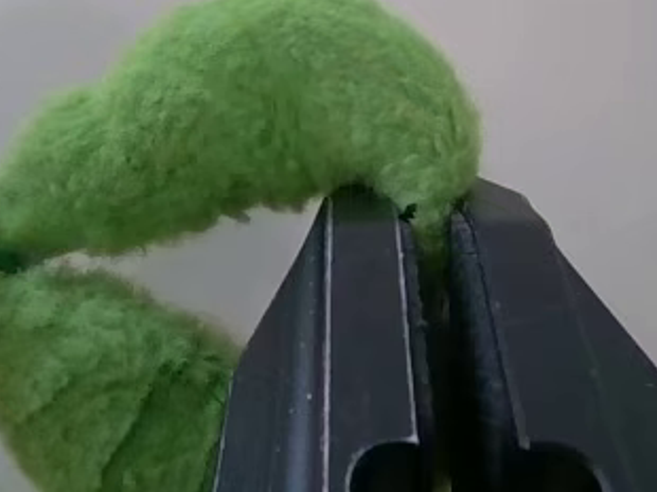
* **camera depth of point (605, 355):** 6.7 cm
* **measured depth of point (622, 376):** 6.6 cm
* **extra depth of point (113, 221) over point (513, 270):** 2.1 cm
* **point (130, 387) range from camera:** 8.8 cm
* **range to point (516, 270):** 7.4 cm
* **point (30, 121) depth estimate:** 9.7 cm
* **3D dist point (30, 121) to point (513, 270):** 5.8 cm
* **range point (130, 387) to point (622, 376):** 4.8 cm
